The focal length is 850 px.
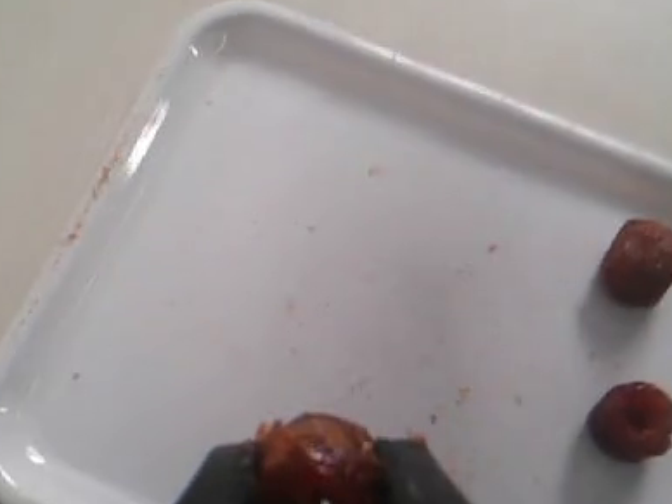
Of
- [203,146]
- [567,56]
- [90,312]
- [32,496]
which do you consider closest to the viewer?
[32,496]

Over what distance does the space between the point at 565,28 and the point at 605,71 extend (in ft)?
0.08

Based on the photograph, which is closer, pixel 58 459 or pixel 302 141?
pixel 58 459

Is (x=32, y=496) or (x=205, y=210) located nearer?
(x=32, y=496)

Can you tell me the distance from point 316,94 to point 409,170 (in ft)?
0.15

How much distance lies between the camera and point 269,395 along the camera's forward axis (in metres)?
0.28

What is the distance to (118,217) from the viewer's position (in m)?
0.29

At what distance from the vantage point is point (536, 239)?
0.31 m

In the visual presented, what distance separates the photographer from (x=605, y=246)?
31.0 centimetres

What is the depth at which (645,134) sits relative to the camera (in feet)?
1.08

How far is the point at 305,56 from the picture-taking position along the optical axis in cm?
32.4

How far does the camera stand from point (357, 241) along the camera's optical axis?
30.2cm

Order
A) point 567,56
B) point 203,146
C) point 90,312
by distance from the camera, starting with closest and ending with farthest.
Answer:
point 90,312
point 203,146
point 567,56

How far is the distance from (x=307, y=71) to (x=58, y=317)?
129 mm

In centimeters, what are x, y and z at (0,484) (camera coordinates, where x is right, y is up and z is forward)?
(-10.2, -7.1, 25.5)

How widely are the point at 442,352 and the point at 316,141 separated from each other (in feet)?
0.29

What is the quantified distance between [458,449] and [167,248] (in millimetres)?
120

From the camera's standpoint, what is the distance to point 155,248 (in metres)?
0.29

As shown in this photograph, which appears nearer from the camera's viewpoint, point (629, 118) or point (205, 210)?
point (205, 210)

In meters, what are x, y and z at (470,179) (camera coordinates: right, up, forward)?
(0.049, 0.027, 0.315)

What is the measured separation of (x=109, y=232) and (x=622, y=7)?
21.9 cm

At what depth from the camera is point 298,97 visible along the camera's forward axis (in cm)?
32.0

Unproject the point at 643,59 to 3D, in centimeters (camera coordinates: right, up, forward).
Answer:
(11.9, 7.4, 34.1)
